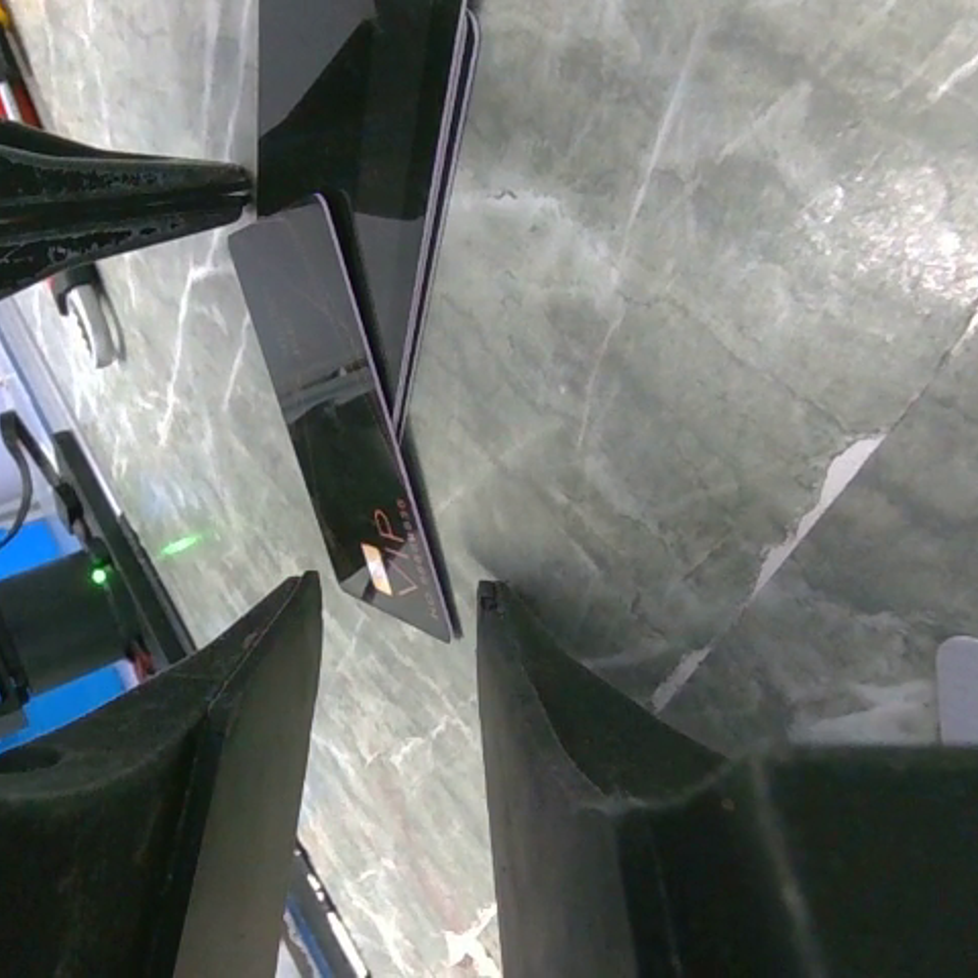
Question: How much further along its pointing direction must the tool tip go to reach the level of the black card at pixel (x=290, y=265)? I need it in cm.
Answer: About 6cm along the axis.

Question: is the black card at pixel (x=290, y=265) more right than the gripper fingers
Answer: No

